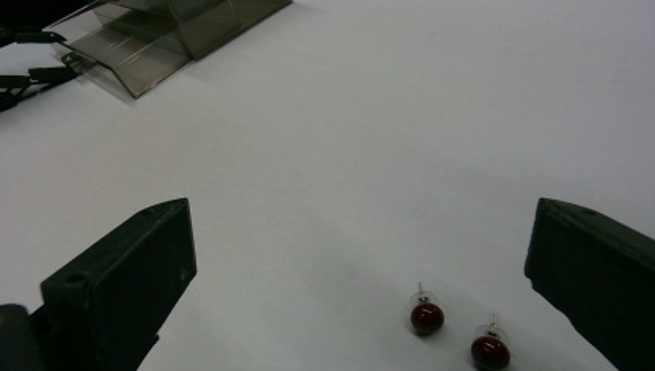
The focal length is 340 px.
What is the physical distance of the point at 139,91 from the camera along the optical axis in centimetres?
29.4

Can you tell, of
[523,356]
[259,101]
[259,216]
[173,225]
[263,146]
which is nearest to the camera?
[173,225]

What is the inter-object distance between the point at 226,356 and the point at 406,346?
68 mm

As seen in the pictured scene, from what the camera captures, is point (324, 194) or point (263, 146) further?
point (263, 146)

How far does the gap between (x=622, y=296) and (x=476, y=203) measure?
93 millimetres

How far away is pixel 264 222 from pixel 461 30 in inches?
8.40

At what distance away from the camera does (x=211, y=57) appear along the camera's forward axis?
0.321 meters

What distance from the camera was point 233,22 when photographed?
326 millimetres

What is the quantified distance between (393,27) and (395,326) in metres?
0.249

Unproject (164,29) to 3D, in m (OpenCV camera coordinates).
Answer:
(-0.153, -0.146, 0.317)

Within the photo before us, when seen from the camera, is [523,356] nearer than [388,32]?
Yes

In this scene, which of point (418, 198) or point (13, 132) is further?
point (13, 132)

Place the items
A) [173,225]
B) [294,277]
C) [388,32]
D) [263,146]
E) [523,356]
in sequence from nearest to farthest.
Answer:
[173,225] → [523,356] → [294,277] → [263,146] → [388,32]

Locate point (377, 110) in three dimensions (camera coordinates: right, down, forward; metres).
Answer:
(0.032, -0.047, 0.217)

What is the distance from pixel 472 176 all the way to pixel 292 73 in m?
0.165

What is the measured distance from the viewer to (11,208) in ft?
0.736

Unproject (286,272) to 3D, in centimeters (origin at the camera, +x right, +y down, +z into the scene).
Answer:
(-1.8, 3.9, 15.1)

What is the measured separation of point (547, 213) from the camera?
80 millimetres

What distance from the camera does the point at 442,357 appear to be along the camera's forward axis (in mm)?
117

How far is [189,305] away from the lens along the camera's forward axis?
149 mm

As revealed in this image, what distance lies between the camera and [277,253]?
159 millimetres

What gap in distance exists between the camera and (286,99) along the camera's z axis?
24.6cm

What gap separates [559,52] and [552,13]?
0.058 m
